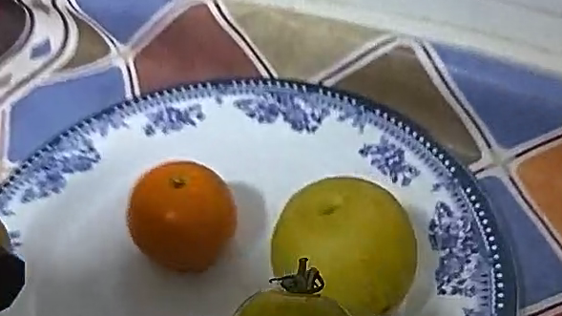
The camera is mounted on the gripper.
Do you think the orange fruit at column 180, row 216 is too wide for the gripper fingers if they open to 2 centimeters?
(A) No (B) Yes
B
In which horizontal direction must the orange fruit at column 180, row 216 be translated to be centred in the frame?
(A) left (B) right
B
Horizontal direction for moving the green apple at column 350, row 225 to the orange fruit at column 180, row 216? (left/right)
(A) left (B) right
A
